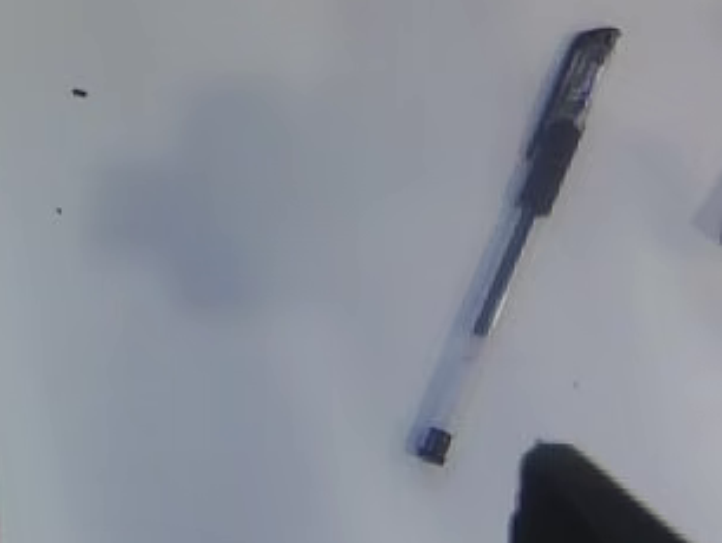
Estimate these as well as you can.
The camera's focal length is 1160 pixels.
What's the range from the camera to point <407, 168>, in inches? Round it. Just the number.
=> 14
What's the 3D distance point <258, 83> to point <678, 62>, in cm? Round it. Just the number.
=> 14
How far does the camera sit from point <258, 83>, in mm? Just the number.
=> 346
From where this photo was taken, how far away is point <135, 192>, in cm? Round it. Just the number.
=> 33
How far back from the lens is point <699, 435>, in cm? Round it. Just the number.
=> 36
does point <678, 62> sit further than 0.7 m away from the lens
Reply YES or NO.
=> NO.
